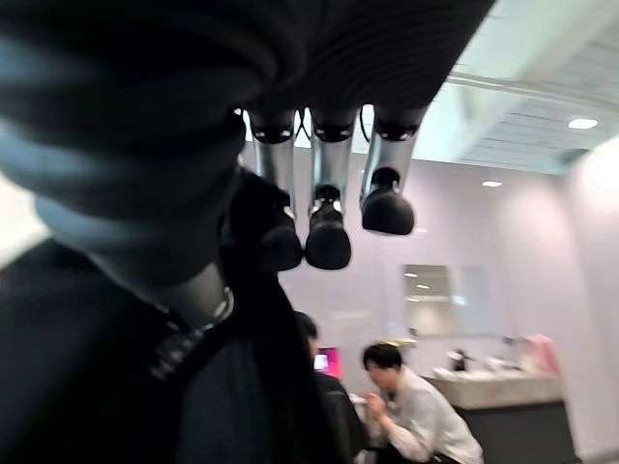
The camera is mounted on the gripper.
Input: Can you tell how far the spot at (103, 333) is from the camera?
A: 16.3 centimeters
B: 32.1 centimeters
C: 8.2 centimeters
Output: C: 8.2 centimeters
Input: As seen in the photo, which lies farther from the camera: the spot at (449, 445) or the spot at (227, 294)?
A: the spot at (227, 294)
B: the spot at (449, 445)
Output: B: the spot at (449, 445)
Input: Which lies at a shorter distance from the camera: the spot at (68, 321) or the spot at (387, 162)?
A: the spot at (68, 321)
B: the spot at (387, 162)
Output: A: the spot at (68, 321)
